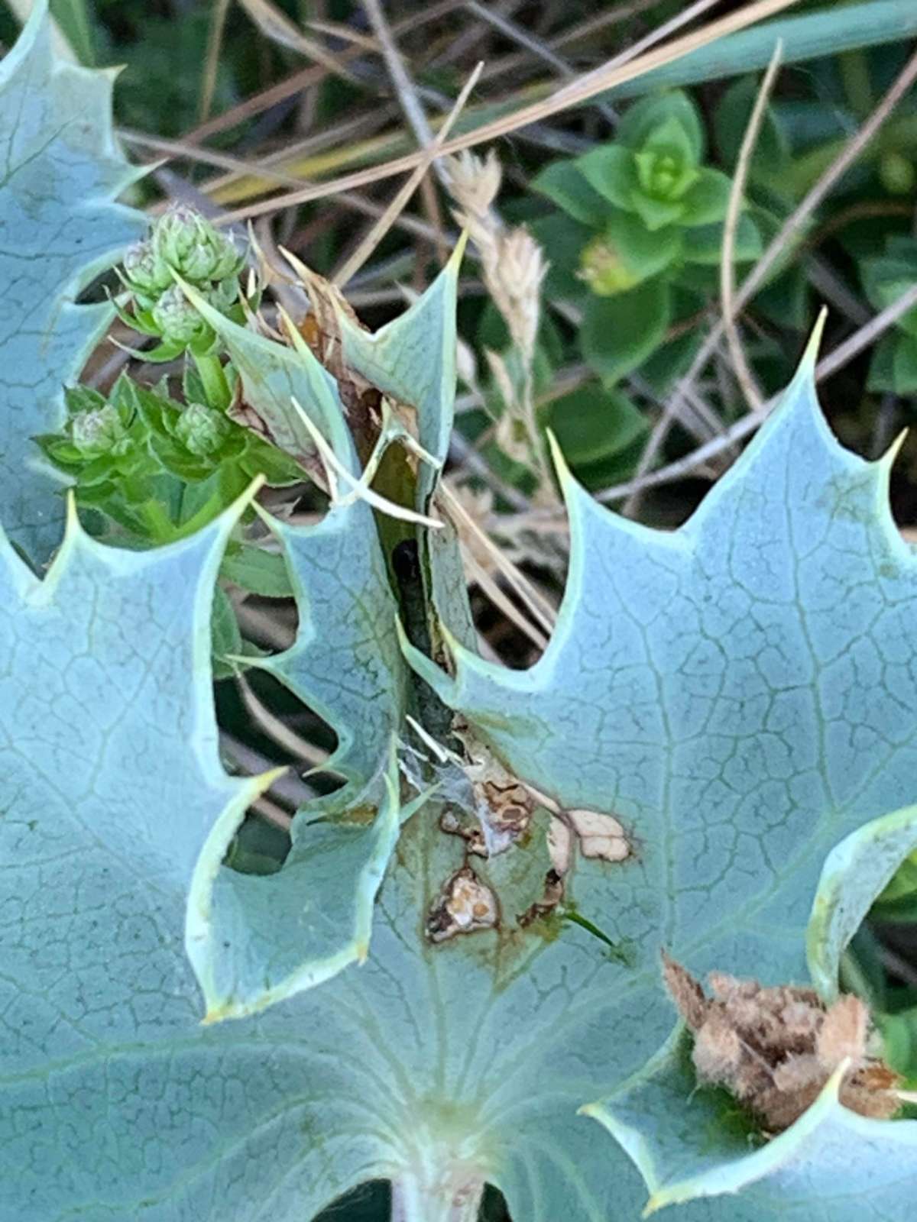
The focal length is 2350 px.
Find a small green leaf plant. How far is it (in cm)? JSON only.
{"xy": [639, 230], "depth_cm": 27.6}
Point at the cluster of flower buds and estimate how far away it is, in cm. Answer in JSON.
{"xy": [187, 263], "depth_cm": 20.7}
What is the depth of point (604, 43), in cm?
31.1
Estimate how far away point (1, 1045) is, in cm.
21.0
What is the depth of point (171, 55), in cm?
31.5
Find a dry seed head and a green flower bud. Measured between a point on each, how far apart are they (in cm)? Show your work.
Dry seed head: pixel (520, 286), depth ≈ 26.2 cm
Green flower bud: pixel (195, 247), depth ≈ 20.7 cm
Gap across the image ≈ 3.0 cm
Depth gap = 26.2 − 20.7 = 5.5 cm
Total distance = √(gap across the image² + depth gap²) = √(3.0² + 5.5²) = 6.3 cm
